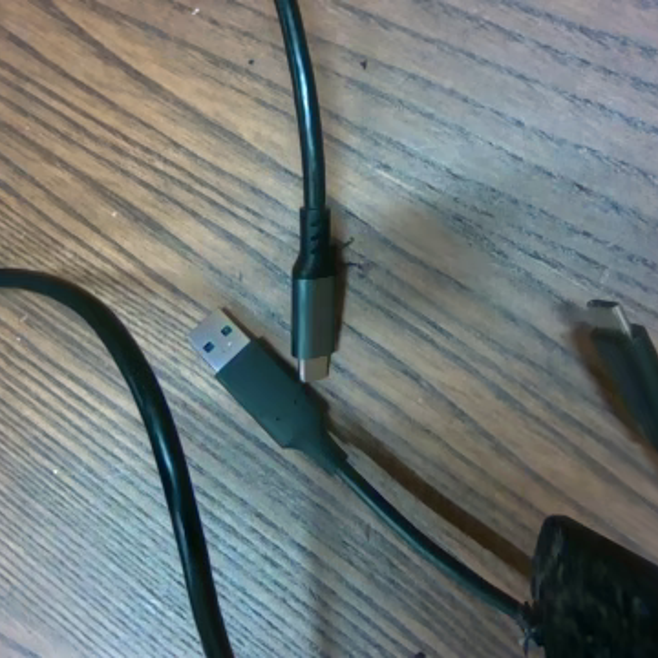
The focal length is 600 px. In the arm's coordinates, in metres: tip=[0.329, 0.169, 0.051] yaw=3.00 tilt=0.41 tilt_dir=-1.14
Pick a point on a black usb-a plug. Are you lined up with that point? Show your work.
Black usb-a plug: at (258, 381)
Spot straight below the gripper: (306, 450)
Offset right in the picture ~ -0.012 m
Offset up in the picture ~ 0.016 m
Picture right, in the arm's axes = (cos(yaw), sin(yaw)) = (cos(3.00), sin(3.00)) = (-0.990, 0.141)
Picture up, in the arm's axes = (-sin(yaw), cos(yaw)) = (-0.141, -0.990)
Move = offset right * picture right + offset up * picture up = -0.012 * (-0.990, 0.141) + 0.016 * (-0.141, -0.990) = (0.010, -0.018) m
Target = tip + move = (0.329, 0.169) + (0.010, -0.018) = (0.339, 0.151) m
Distance to move = sqrt(0.010**2 + (-0.018)**2) = 0.021 m
Lined up (within 0.02 m)? 0.021 >= 0.02, so no
